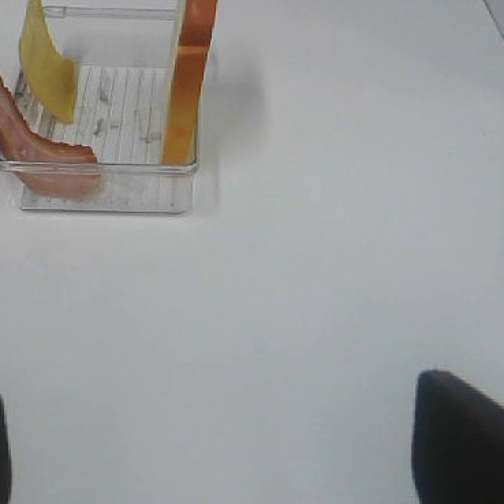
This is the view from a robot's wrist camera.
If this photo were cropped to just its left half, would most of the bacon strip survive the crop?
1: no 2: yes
2
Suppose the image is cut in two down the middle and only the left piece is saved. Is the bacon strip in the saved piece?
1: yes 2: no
1
